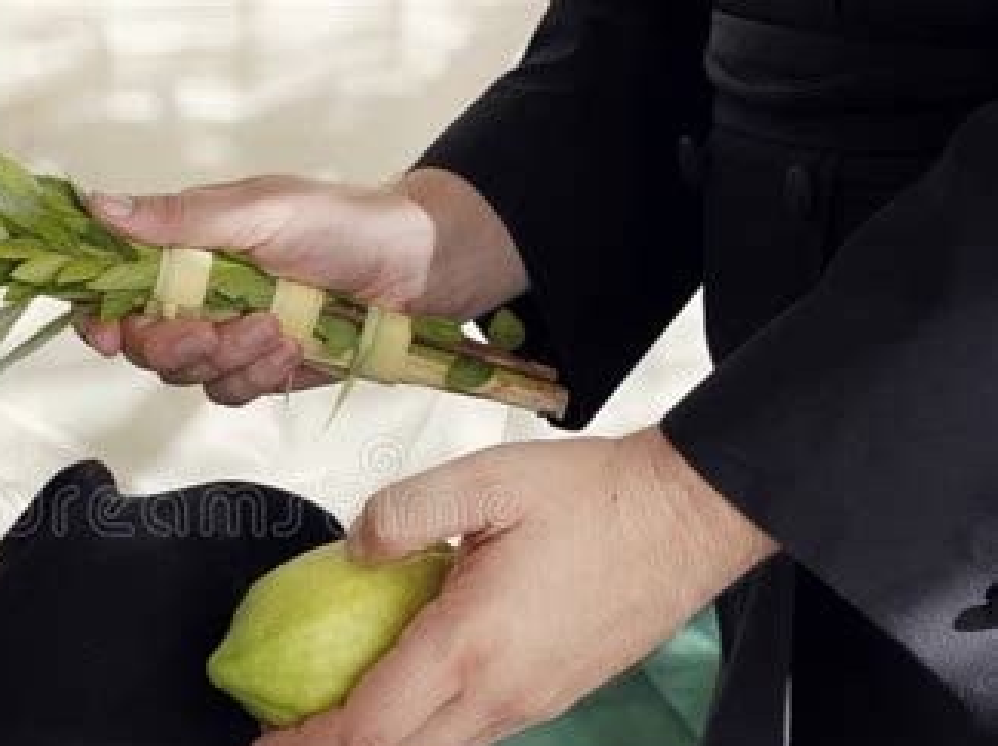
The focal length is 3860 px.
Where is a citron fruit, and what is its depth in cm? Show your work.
Position in the image: (320, 630)
Edge pixels: (222, 689), (446, 547)
Size in the image = sqrt((446 - 222)^2 + (689 - 547)^2) = 265 px
Real size ≈ 10.1 cm
Depth = focal length * real size / size in the image = 3860 * 10.1 / 265 = 147.1 cm
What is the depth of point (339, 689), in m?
1.472
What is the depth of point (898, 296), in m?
1.455
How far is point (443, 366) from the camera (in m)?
1.687
